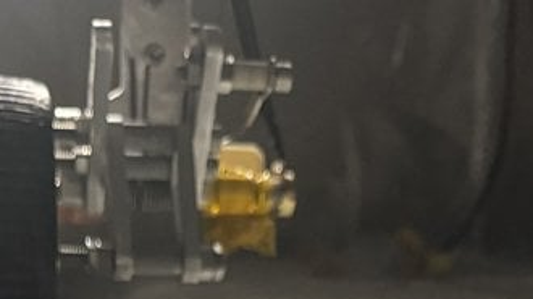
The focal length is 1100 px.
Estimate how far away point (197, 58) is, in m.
0.520
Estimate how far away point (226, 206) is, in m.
0.568
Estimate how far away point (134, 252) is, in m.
0.506
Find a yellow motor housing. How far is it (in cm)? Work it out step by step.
Pixel: (246, 202)
Opposite edges: (241, 249), (251, 144)
Span in pixels = sqrt((251 - 241)**2 + (249 - 144)**2) = 105 px
Physical span ~ 5.5 cm
Depth = focal length * physical span / span in pixels = 1100 * 5.5 / 105 = 57.6 cm
